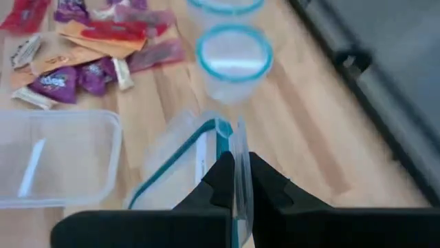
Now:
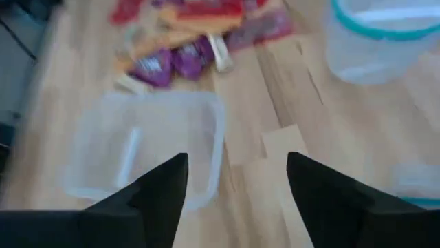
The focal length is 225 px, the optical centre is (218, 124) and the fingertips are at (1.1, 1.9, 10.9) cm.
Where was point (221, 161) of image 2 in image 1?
[118, 165]
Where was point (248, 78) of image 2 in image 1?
[146, 96]
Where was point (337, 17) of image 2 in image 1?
[201, 62]
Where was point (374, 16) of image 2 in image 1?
[222, 64]
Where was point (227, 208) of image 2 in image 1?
[125, 196]
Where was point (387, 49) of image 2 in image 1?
[230, 85]
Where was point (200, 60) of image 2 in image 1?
[104, 78]
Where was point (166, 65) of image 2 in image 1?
[70, 82]
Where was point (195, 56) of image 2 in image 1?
[99, 74]
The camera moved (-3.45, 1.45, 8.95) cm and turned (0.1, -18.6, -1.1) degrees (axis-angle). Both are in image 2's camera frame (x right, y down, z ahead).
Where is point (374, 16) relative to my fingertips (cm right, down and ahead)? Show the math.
Match in image 1: (222, 64)
Lens distortion: small
Without the rotation = (222, 64) rotated by (-0.1, 18.6, 1.1) degrees = (299, 62)
Parallax in x = 299 - 374 = -75 px
Pixels from centre = 299 - 218 = 81 px
Depth = (focal length · move right - pixels from centre · move ahead) / parallax = (225 · (-3.45) - 81 · 8.95) / (-75) = (-776.25 - 724.95) / (-75) = -1501.2 / (-75) = 20.0 cm
Right of the camera ≈ 14.1 cm
Down from the camera ≈ -9.7 cm
From the fingertips = (right, down, depth) - fingertips = (14.1, -9.7, 20.0) - (1.1, 1.9, 10.9) = (13.0, -11.6, 9.1) cm
Would closing now pinch that exact spot? no
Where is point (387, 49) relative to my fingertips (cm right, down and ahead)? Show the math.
Match in image 1: (230, 85)
Lens distortion: small
Without the rotation = (230, 85) rotated by (-0.1, 18.6, 1.1) degrees = (308, 83)
Parallax in x = 308 - 387 = -79 px
Pixels from centre = 308 - 218 = 90 px
Depth = (focal length · move right - pixels from centre · move ahead) / parallax = (225 · (-3.45) - 90 · 8.95) / (-79) = (-776.25 - 805.5) / (-79) = -1581.75 / (-79) = 20.0 cm
Right of the camera ≈ 15.3 cm
Down from the camera ≈ -6.8 cm
From the fingertips = (right, down, depth) - fingertips = (15.3, -6.8, 20.0) - (1.1, 1.9, 10.9) = (14.2, -8.7, 9.1) cm
Would closing now pinch that exact spot? no
